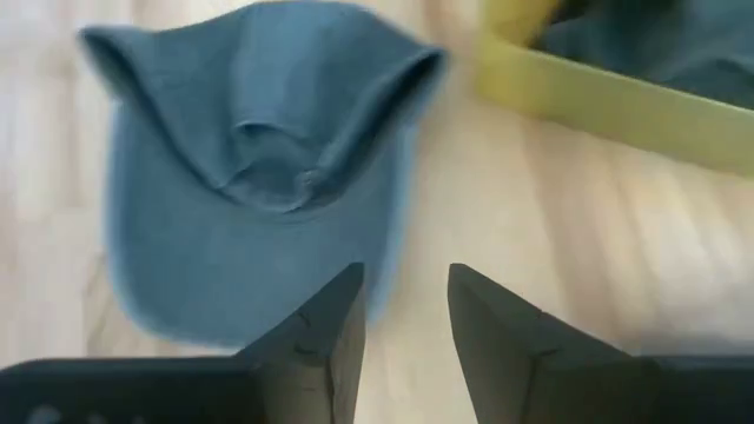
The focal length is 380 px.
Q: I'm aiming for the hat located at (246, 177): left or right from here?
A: Compared with the jaws, the hat located at (246, 177) is off to the left.
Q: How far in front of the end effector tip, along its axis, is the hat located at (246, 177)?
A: Along where the gripper points, the separation between its tips and the hat located at (246, 177) is 13.0 cm.
